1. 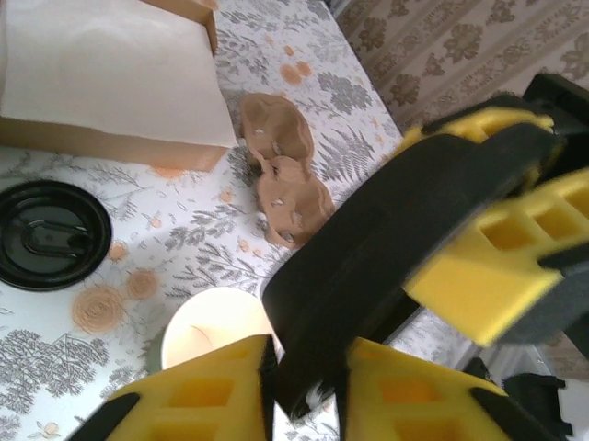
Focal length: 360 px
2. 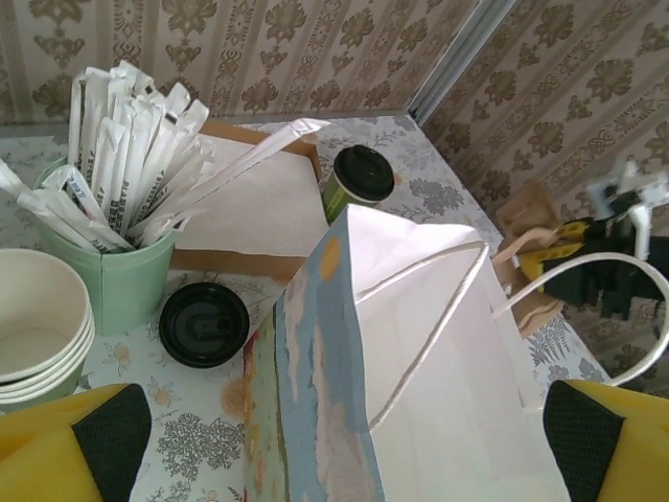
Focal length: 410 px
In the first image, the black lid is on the left.
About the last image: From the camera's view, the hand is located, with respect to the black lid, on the right.
